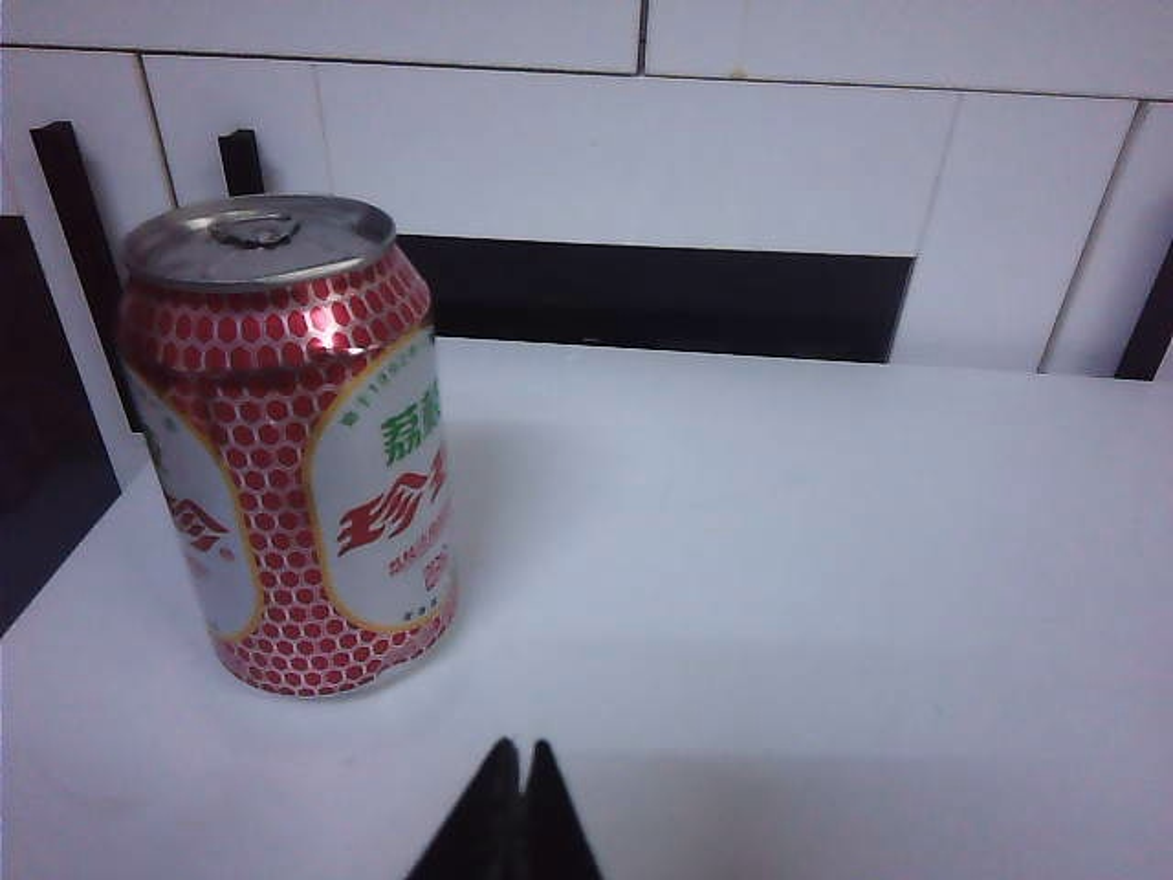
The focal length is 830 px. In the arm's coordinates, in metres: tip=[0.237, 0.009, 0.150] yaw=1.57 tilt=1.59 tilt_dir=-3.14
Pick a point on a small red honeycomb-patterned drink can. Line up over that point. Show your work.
Small red honeycomb-patterned drink can: pixel (285, 450)
Where the gripper would land: below the picture
Error right in the picture: about -0.055 m
Error up in the picture: about 0.078 m
Picture right, in the arm's axes = (cos(yaw), sin(yaw)) = (cos(1.57), sin(1.57)) = (0.001, 1.000)
Picture up, in the arm's axes = (-sin(yaw), cos(yaw)) = (-1.000, 0.001)
Move = error right * picture right + error up * picture up = -0.055 * (0.001, 1.000) + 0.078 * (-1.000, 0.001) = (-0.078, -0.055) m
Target = tip + move = (0.237, 0.009) + (-0.078, -0.055) = (0.159, -0.046) m
Distance to move = sqrt((-0.078)^2 + (-0.055)^2) = 0.095 m
Lined up before the move (within 0.02 m)? 0.095 >= 0.02, so no
